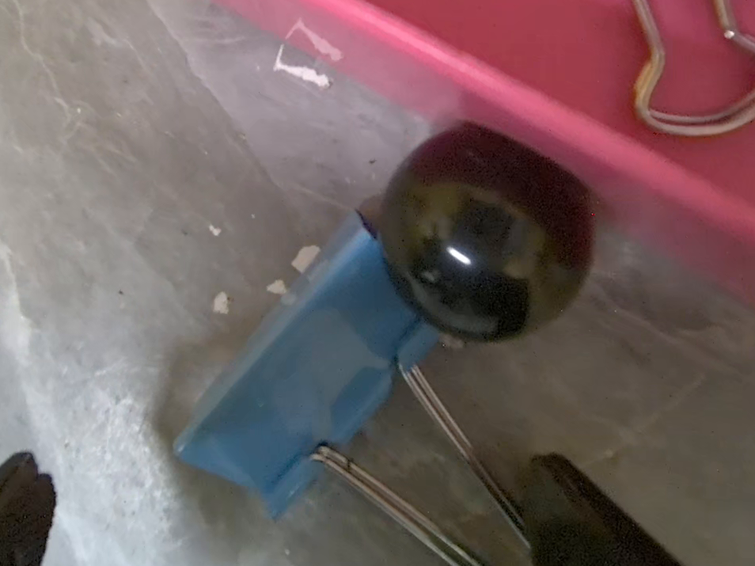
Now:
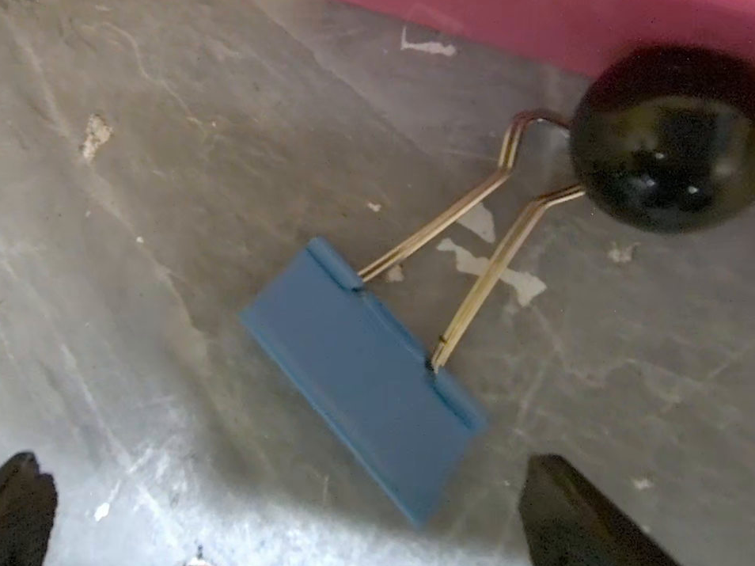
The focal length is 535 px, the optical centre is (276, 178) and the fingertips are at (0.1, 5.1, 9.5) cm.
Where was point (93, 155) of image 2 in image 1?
out of view
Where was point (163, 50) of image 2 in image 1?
[46, 24]
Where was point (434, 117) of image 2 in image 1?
[293, 149]
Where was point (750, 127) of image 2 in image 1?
[544, 239]
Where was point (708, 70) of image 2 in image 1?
[504, 166]
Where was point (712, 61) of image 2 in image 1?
[518, 154]
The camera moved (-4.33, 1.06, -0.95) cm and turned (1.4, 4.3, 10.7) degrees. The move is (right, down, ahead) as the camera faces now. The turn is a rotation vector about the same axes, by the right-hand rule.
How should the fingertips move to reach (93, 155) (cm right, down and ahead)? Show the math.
Match in image 1: out of view, so can't triangulate
Depth by eye ~ 14.0 cm
Right of the camera = (x - centre x) * depth / focal length = (93 - 276) * 14.0 / 535 = -4.8 cm
Down from the camera = (y - centre y) * depth / focal length = (155 - 178) * 14.0 / 535 = -0.6 cm
Offset = (right, down, depth) - fingertips = (-4.8, -0.6, 14.0) - (0.1, 5.1, 9.5) = (-4.9, -5.7, 4.5) cm
Is that point where the fingertips would close? no
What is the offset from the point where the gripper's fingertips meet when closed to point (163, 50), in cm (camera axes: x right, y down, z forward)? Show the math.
Match in image 1: (46, 24)
Lens distortion: small
Without the rotation = (46, 24) rotated by (-1.4, -4.3, -10.7) degrees = (-26, 83)
Parallax in x = -26 - 163 = -189 px
Pixels from centre = -26 - 276 = -302 px
Depth = (focal length * move right - pixels from centre * move ahead) / parallax = (535 * (-4.33) - (-302) * (-0.95)) / (-189) = (-2316.55 - 286.9) / (-189) = -2603.45 / (-189) = 13.8 cm
Right of the camera ~ -2.9 cm
Down from the camera ~ -3.1 cm
Offset = (right, down, depth) - fingertips = (-2.9, -3.1, 13.8) - (0.1, 5.1, 9.5) = (-3.0, -8.2, 4.3) cm
Is that point where the fingertips would close? no
